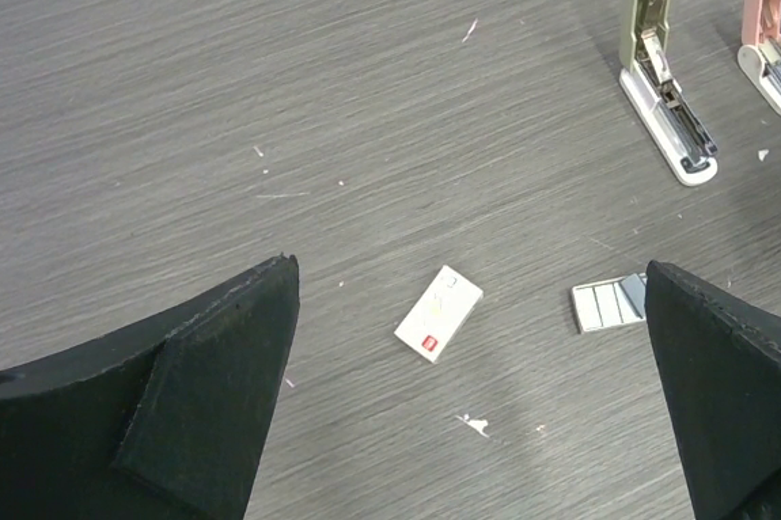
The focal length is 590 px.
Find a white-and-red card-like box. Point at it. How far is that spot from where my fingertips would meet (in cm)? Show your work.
Where the fingertips would meet: pixel (470, 269), depth ≈ 14.9 cm
White-and-red card-like box: pixel (439, 314), depth ≈ 37.0 cm
Forward = object depth - fingertip depth = 37.0 - 14.9 = 22.1 cm
Right of the fingertips ≈ -2.3 cm
Down from the fingertips ≈ 5.5 cm
Distance = sqrt(forward^2 + right^2 + down^2) = sqrt(22.1^2 + (-2.3)^2 + 5.5^2) = 22.9 cm
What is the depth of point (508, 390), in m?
0.370
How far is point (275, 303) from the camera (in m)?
0.130
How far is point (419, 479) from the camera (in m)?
0.351
